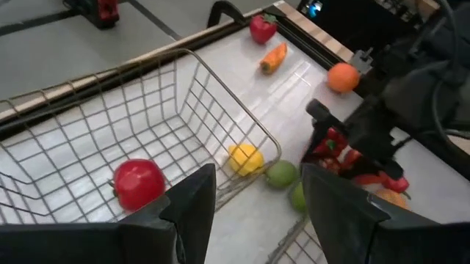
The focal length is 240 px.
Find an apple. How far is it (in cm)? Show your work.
Location: (137, 182)
Edge pixels: (116, 194), (159, 169)
Apparent size = √((159 − 116)² + (194 − 169)²) = 50 px
Physical size ≈ 6.0 cm
Depth = focal length × physical size ÷ apparent size = 240 × 6.0 ÷ 50 = 28.8 cm
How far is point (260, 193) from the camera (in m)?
0.415
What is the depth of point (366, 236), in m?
0.061
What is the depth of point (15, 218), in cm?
29.2
